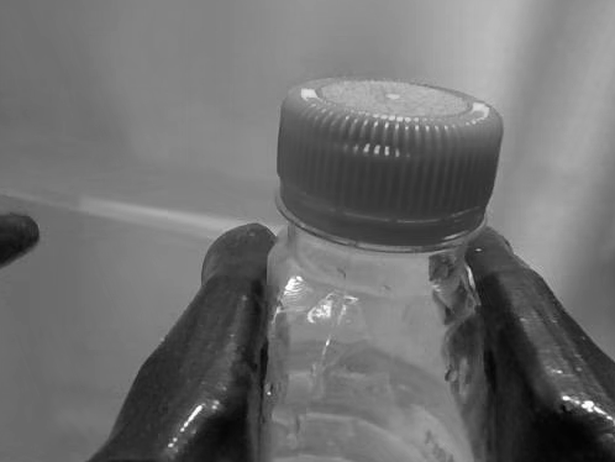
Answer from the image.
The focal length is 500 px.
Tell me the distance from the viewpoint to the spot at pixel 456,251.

approximately 7.2 centimeters

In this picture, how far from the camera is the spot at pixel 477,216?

approximately 6.9 centimeters

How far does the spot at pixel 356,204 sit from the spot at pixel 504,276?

approximately 2.6 centimeters

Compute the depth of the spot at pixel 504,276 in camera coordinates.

approximately 7.2 centimeters

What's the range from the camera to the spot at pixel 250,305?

approximately 6.9 centimeters

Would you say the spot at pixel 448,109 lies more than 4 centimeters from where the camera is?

yes

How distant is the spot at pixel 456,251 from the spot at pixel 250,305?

approximately 3.0 centimeters

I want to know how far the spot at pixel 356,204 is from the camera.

approximately 6.3 centimeters

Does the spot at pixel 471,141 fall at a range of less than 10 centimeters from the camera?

yes

